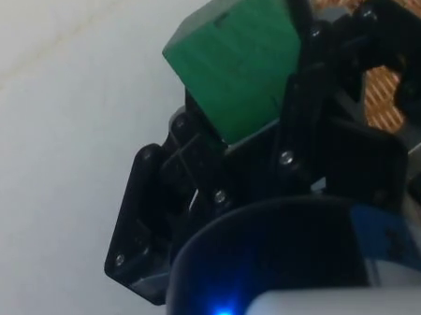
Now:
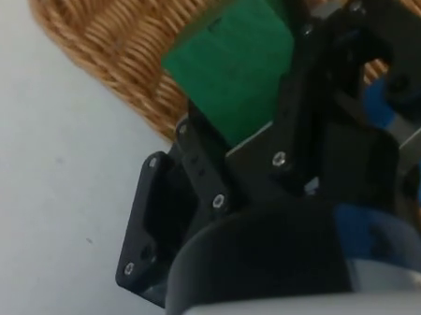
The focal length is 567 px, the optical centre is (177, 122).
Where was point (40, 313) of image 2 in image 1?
[137, 309]
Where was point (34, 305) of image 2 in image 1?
[133, 302]
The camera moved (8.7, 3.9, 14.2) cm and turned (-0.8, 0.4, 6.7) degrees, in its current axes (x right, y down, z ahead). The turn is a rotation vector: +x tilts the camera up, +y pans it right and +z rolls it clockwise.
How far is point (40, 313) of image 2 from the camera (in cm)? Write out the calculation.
In image 1: (137, 309)
Lens distortion: small
Corrected for the turn = (137, 309) rotated by (0.8, -0.4, -6.7) degrees = (155, 304)
Shift in x = 155 - 40 = 115 px
Pixels from centre = 155 - 177 = -22 px
Depth = (focal length × move right - pixels from centre × move ahead) / shift = (567 × 8.7 - (-22) × 14.2) / 115 = (4932.9 - (-312.4)) / 115 = 5245.3 / 115 = 45.6 cm
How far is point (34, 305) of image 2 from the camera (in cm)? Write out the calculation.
In image 1: (133, 302)
Lens distortion: small
Corrected for the turn = (133, 302) rotated by (0.8, -0.4, -6.7) degrees = (150, 298)
Shift in x = 150 - 34 = 116 px
Pixels from centre = 150 - 177 = -27 px
Depth = (focal length × move right - pixels from centre × move ahead) / shift = (567 × 8.7 - (-27) × 14.2) / 116 = (4932.9 - (-383.4)) / 116 = 5316.3 / 116 = 45.8 cm
